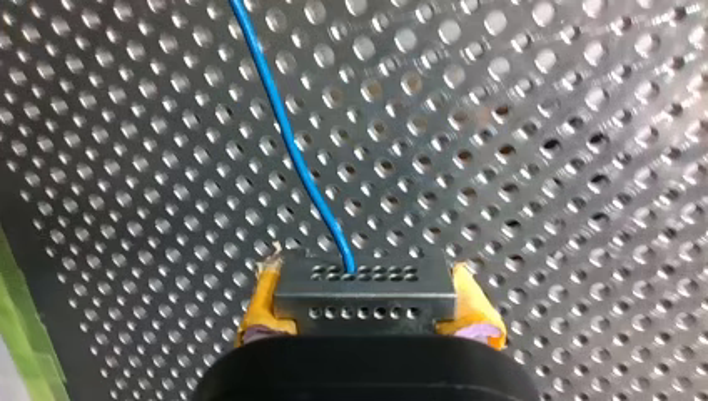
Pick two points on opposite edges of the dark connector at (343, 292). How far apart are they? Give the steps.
True size ≈ 4.0 cm
Endpoints: (274, 292), (453, 292)
Size in the image = 453 - 274 = 179 px
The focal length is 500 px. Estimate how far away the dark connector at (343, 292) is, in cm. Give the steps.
Distance from the camera = focal length · true size / size in the image = 500 · 4.0 / 179 = 11.2 cm
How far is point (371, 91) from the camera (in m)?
0.245
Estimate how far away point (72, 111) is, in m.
0.286
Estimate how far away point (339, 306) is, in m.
0.113
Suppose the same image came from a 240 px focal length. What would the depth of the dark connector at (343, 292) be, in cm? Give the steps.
Distance from the camera = focal length · true size / size in the image = 240 · 4.0 / 179 = 5.4 cm
